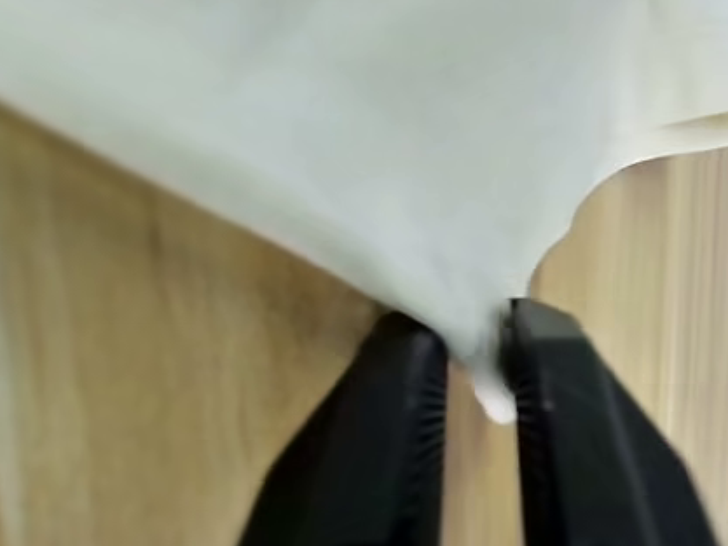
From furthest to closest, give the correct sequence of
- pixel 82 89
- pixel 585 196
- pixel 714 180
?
pixel 714 180 → pixel 585 196 → pixel 82 89

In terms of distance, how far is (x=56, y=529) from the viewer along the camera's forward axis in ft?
0.256

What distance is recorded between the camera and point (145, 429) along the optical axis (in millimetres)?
81

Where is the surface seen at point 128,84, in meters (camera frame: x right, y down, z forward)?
(-0.030, -0.024, 0.073)

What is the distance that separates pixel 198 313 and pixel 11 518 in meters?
0.036

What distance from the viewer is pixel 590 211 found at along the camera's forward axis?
0.426 feet

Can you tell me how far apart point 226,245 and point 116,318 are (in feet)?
0.057

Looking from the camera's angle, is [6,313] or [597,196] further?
[597,196]

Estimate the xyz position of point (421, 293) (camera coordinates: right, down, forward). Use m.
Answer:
(0.009, 0.003, 0.085)

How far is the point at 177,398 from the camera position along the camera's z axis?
83mm

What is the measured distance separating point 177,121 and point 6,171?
0.021m

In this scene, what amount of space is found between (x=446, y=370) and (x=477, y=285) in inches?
0.75

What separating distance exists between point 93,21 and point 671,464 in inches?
3.51

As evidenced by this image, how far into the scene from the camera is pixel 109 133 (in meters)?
0.072

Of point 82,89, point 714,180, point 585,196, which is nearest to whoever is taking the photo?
point 82,89

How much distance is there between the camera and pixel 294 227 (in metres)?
0.080

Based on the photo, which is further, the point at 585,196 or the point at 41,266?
the point at 585,196

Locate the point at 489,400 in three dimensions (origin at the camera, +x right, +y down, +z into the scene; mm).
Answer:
(23, 24, 97)

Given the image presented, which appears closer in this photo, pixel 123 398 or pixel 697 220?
pixel 123 398

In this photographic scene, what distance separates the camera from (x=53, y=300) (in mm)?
75

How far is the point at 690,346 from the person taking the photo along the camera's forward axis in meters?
0.185

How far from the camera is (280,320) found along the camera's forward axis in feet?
0.274

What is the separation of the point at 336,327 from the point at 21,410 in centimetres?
4.3
